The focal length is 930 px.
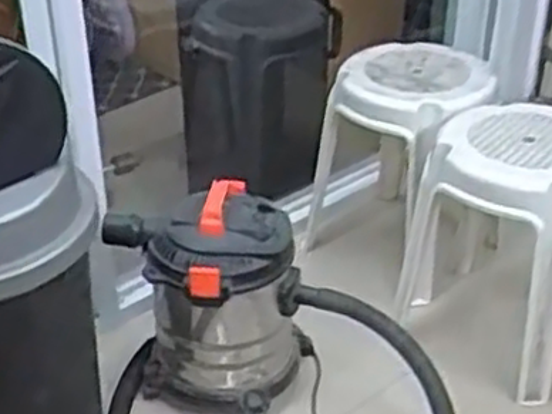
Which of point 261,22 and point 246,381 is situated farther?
point 261,22

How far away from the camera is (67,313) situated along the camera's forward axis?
143.1 centimetres

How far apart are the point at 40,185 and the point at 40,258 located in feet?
0.340

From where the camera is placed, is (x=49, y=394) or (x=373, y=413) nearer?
(x=49, y=394)

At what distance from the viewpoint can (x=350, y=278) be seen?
6.952ft

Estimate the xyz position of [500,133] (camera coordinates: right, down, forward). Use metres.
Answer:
(0.397, -0.130, 1.696)

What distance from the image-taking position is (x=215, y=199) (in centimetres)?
165.2

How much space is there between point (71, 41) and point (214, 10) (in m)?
0.611

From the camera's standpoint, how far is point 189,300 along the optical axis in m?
1.560

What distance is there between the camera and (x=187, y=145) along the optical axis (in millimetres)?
2815

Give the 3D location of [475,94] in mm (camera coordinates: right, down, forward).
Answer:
(401, -225, 1924)

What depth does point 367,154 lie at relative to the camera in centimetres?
235.8

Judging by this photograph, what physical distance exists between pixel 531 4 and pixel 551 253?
0.983 m

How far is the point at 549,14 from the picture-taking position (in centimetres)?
251.3

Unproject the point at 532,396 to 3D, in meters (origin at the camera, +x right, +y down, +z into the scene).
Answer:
(0.485, 0.359, 1.782)

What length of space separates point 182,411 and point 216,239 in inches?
14.89

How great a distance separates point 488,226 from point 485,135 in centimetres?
40.6

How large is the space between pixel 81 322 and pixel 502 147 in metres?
0.796

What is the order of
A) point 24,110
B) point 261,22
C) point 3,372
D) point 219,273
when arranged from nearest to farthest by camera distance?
1. point 24,110
2. point 3,372
3. point 219,273
4. point 261,22

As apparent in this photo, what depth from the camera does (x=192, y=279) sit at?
60.91 inches

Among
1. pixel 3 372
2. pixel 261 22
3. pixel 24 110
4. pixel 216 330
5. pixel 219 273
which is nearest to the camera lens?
pixel 24 110

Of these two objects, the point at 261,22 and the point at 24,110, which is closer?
the point at 24,110

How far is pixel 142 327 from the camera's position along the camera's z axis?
201.8 cm
